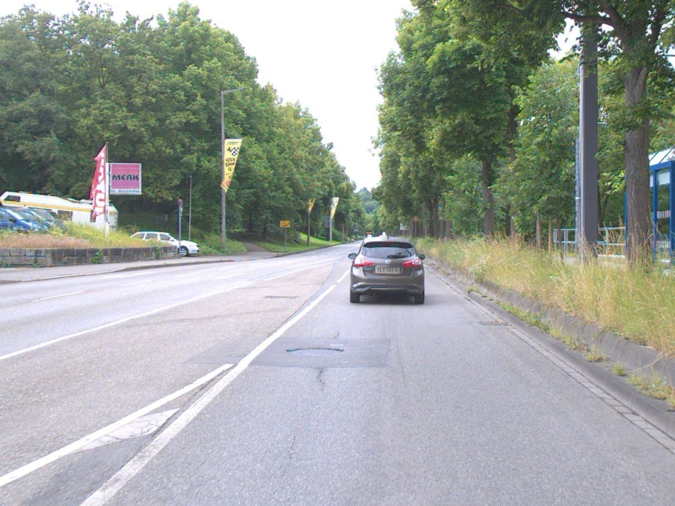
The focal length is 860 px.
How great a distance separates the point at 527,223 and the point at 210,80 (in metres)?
41.1

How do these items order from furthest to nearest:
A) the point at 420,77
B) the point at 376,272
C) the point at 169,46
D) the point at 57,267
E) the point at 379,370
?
the point at 169,46 > the point at 57,267 > the point at 420,77 > the point at 376,272 > the point at 379,370

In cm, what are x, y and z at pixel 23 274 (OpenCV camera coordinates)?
(-1079, 70, 3105)

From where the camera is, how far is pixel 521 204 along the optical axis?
26225mm

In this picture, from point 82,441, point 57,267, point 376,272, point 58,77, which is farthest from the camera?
point 58,77

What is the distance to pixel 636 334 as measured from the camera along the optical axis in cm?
973

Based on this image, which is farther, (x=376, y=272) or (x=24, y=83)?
(x=24, y=83)

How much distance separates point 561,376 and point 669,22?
436cm

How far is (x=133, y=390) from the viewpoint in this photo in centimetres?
864

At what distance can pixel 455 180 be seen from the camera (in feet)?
162

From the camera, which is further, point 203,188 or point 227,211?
point 203,188

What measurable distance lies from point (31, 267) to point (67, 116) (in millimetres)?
26749

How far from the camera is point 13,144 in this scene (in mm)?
59336

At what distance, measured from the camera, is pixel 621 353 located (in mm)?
9957

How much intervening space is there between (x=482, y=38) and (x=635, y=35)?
355cm

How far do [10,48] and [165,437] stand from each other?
63.4 metres

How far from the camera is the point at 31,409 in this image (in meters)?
7.78

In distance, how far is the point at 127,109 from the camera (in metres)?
65.4

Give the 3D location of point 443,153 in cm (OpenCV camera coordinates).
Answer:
(548, -490, 4428)

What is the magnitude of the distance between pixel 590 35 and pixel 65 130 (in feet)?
156

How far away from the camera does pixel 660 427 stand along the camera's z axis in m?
6.99

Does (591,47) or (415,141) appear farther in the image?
(415,141)

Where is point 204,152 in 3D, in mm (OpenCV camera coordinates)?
(-9458, -6810, 62700)
